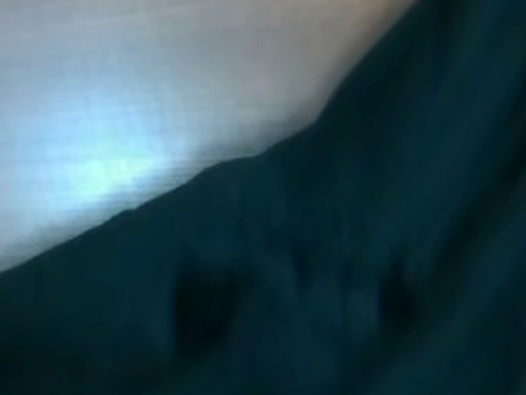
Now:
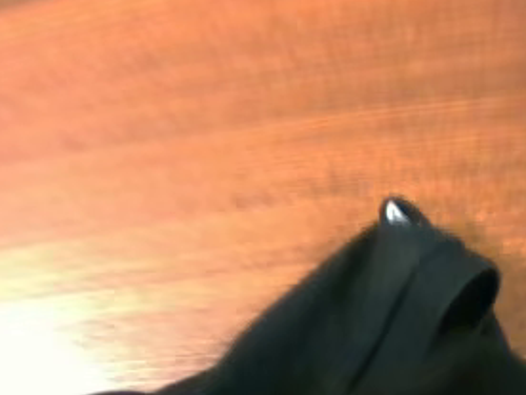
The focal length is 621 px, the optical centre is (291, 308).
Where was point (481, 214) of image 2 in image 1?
out of view
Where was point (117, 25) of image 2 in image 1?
out of view
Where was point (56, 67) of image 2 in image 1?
out of view
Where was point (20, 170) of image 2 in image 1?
out of view
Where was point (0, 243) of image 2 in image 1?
out of view
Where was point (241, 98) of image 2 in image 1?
out of view
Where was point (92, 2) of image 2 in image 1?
out of view
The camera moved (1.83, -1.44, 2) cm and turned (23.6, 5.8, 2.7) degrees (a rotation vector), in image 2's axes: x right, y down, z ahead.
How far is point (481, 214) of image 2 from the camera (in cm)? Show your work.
In image 1: out of view, so can't triangulate
Depth by eye ≈ 23.6 cm
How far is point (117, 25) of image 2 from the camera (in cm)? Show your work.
In image 1: out of view, so can't triangulate
Depth by eye ≈ 30.5 cm
